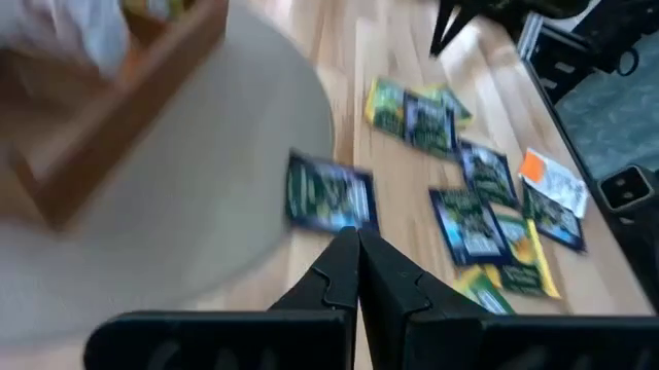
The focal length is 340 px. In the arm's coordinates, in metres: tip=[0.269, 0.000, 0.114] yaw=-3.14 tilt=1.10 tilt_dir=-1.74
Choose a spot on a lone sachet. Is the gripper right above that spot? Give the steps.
Lone sachet: at (330, 195)
Going straight down, the gripper lands at: (287, 344)
Error right in the image: about 0.021 m
Error up in the image: about 0.108 m
Image right, in the arm's axes = (cos(yaw), sin(yaw)) = (cos(-3.14), sin(-3.14)) = (-1.000, -0.002)
Image up, in the arm's axes = (-sin(yaw), cos(yaw)) = (0.002, -1.000)
Move = error right * image right + error up * image up = 0.021 * (-1.000, -0.002) + 0.108 * (0.002, -1.000) = (-0.021, -0.108) m
Target = tip + move = (0.269, 0.000) + (-0.021, -0.108) = (0.248, -0.108) m
Length of the move = sqrt((-0.021)^2 + (-0.108)^2) = 0.110 m
Lined up (within 0.02 m)? 0.110 >= 0.02, so no
